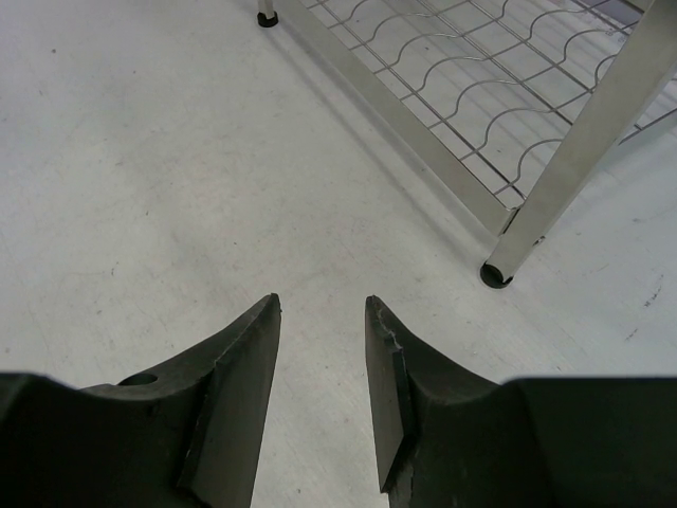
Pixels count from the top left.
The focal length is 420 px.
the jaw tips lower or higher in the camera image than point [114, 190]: lower
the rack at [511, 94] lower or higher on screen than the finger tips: higher
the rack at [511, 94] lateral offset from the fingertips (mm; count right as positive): 174
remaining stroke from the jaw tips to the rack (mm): 300
